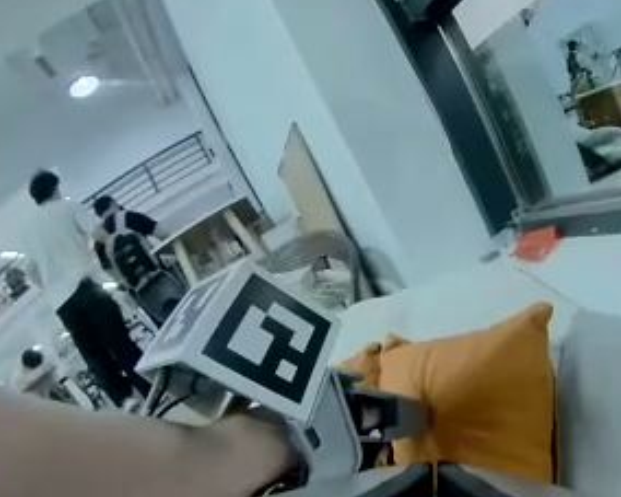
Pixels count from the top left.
What distance separates the spot at pixel column 364, row 447 from the camera? Around 19.0 centimetres.
What distance separates the spot at pixel column 619, row 141 from the camera? Around 88.1 centimetres.
What distance separates the spot at pixel column 377, row 7 from the camera? Around 75.4 centimetres.
What distance separates the spot at pixel column 141, row 230 from the camera? Around 275.3 centimetres.
